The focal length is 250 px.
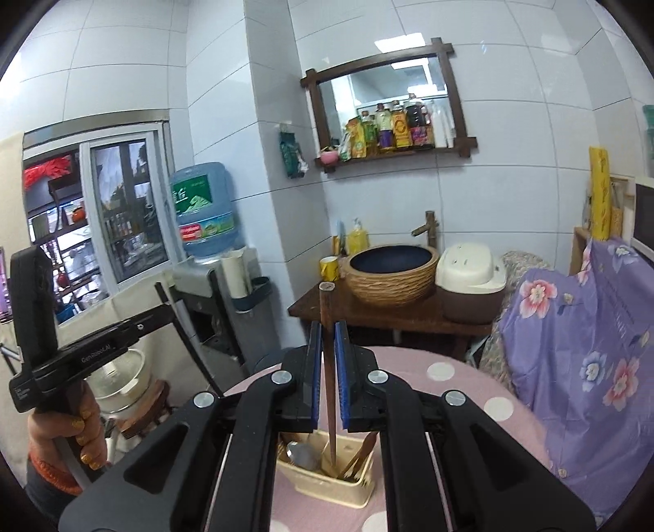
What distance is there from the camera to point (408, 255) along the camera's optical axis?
105.2 centimetres

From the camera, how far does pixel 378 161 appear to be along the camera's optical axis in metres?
1.094

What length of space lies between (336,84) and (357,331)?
1.209 meters

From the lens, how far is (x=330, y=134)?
1.159m

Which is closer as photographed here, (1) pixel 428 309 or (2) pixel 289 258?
(1) pixel 428 309

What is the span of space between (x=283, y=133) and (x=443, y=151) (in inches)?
26.76

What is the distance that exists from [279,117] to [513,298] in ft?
3.784

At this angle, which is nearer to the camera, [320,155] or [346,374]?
[346,374]

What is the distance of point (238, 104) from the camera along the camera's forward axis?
2.828 feet

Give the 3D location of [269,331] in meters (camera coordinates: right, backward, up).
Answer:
(-0.286, -1.185, -0.330)

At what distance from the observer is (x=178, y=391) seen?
1002 mm

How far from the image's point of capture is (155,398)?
0.528m

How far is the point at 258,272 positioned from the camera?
1.121m

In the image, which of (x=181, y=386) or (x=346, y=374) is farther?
(x=181, y=386)

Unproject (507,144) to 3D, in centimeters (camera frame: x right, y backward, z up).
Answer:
(76.4, -77.6, 51.0)

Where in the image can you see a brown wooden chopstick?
(328,368)

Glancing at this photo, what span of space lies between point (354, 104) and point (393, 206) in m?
0.541

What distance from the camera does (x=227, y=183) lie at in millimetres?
1014
